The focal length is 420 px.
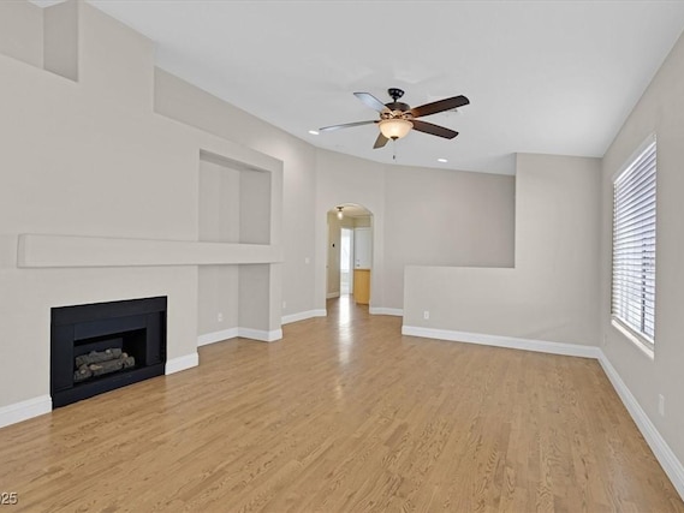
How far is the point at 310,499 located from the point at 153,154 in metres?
3.46

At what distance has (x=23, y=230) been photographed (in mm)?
3139

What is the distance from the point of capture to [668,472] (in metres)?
2.65

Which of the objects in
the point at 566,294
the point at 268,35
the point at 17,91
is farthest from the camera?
the point at 566,294

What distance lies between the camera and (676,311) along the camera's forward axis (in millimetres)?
2667

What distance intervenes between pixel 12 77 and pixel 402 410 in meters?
3.96

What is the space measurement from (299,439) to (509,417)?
5.76 ft

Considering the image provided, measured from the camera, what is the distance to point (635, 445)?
121 inches

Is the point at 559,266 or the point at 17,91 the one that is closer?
the point at 17,91

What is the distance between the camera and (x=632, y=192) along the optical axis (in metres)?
4.11

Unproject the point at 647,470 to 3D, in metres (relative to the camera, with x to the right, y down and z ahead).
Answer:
(1.94, 1.36, 2.73)

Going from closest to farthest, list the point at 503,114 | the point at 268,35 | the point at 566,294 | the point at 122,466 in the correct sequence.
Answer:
1. the point at 122,466
2. the point at 268,35
3. the point at 503,114
4. the point at 566,294

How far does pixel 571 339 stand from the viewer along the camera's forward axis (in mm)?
5909

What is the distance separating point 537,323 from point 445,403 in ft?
9.75

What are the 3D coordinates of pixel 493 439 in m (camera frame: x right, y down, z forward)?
(1.10, 1.33, 3.09)

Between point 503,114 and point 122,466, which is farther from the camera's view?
point 503,114

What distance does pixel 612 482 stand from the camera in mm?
2576

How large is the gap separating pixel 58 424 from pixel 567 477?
3.51 meters

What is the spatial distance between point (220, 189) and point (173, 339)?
2.39m

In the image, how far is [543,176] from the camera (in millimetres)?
6107

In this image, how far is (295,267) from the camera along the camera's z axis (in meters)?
7.79

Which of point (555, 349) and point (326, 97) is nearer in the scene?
point (326, 97)

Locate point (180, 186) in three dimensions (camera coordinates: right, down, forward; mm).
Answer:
(-1731, -748, 4515)
